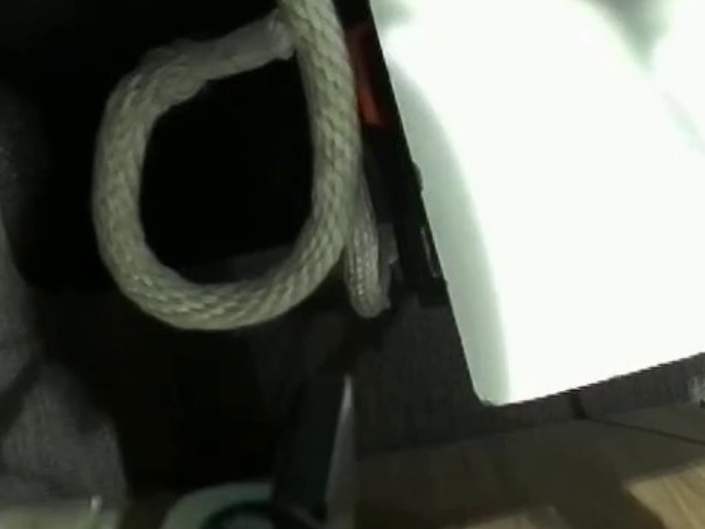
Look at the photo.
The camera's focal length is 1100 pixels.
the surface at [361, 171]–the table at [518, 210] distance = 0.058 m
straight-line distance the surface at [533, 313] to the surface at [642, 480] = 0.741 m
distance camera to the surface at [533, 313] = 0.377 m
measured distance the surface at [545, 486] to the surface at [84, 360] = 0.596 m
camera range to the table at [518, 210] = 0.373 m
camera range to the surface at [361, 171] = 0.391 m
